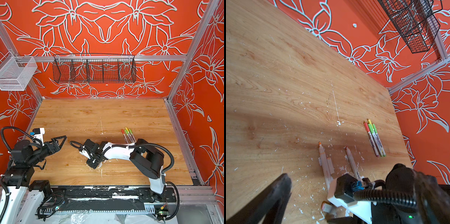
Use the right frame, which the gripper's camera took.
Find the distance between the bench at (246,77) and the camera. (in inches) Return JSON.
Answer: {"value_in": 11.8}
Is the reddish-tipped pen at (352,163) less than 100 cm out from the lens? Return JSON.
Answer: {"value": true}
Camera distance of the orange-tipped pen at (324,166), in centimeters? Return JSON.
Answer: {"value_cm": 33.2}
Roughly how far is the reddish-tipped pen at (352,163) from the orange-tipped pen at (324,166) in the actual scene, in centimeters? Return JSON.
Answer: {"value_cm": 10.6}
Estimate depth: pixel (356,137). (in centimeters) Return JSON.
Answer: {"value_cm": 46.9}
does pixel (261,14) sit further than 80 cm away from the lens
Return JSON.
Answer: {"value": false}
